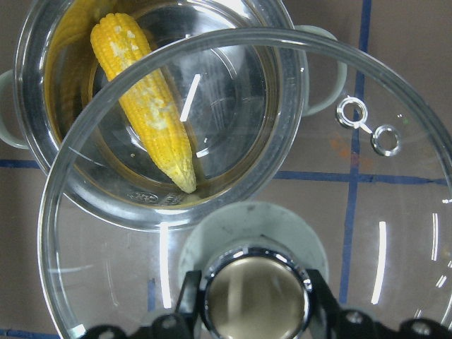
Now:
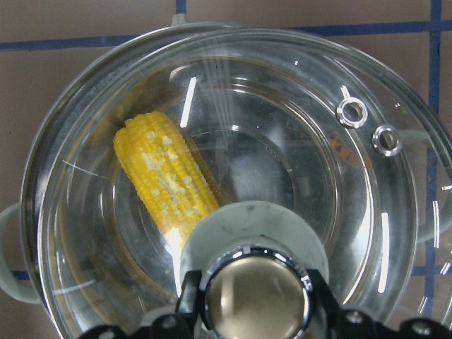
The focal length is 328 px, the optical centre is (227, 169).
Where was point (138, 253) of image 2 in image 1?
[107, 132]
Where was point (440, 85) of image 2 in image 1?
[371, 16]
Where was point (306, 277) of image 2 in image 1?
moved
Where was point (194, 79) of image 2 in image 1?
out of view
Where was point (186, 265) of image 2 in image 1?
moved
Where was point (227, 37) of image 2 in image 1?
out of view
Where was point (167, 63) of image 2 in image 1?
out of view
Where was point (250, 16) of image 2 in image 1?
out of view
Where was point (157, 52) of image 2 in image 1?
out of view
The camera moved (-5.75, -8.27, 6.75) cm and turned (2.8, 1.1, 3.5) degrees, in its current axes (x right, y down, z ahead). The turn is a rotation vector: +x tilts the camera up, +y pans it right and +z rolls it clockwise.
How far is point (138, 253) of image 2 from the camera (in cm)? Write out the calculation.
Same point in image 1: (107, 132)
Lens distortion: small
With the camera's turn undone = (107, 132) rotated by (-2.8, -1.1, -3.5) degrees = (99, 156)
Shift in y = 156 - 253 = -97 px
Pixels from centre = 156 - 169 = -13 px
Depth = (focal length × move down - pixels from centre × move ahead) / shift = (328 × (-8.27) - (-13) × 6.75) / (-97) = (-2712.56 - (-87.75)) / (-97) = -2624.81 / (-97) = 27.1 cm
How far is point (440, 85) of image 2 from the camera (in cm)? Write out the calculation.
Same point in image 1: (371, 16)
Lens distortion: small
With the camera's turn undone = (371, 16) rotated by (-2.8, -1.1, -3.5) degrees = (352, 28)
Shift in x = 352 - 440 = -88 px
Pixels from centre = 352 - 227 = 125 px
Depth = (focal length × move right - pixels from centre × move ahead) / shift = (328 × (-5.75) - 125 × 6.75) / (-88) = (-1886 - 843.75) / (-88) = -2729.75 / (-88) = 31.0 cm
